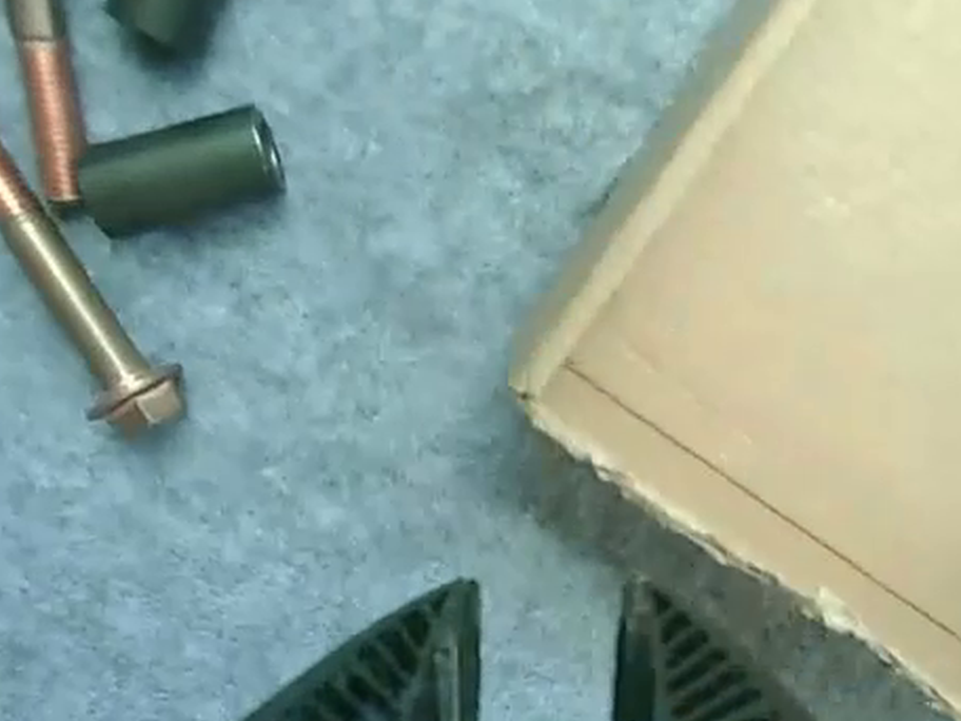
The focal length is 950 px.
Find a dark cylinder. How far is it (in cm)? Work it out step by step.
Location: (190, 169)
Edges: (84, 198), (278, 148)
Span in the image = sqrt((278 - 84)^2 + (198 - 148)^2) = 200 px
True span: about 3.6 cm
Distance = focal length * true span / span in the image = 950 * 3.6 / 200 = 17.1 cm
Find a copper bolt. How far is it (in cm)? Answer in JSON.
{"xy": [142, 399], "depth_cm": 18.7}
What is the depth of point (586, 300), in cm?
14.9
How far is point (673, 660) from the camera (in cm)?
10.9
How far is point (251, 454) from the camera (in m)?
0.206
